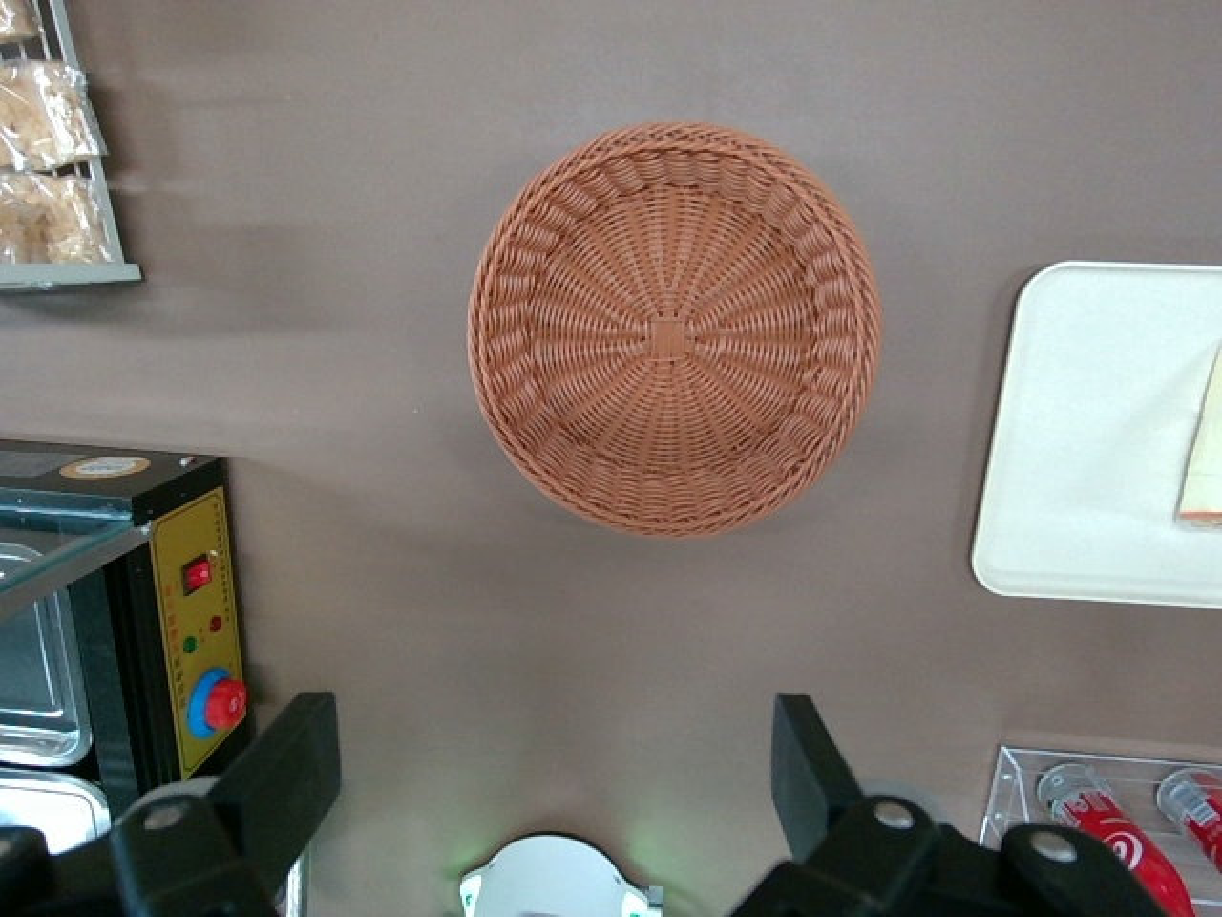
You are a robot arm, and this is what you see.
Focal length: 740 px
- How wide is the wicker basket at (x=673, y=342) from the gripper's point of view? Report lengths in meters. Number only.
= 0.287
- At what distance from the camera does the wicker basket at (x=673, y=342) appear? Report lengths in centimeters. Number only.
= 57.0
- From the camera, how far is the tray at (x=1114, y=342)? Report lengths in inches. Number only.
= 21.7
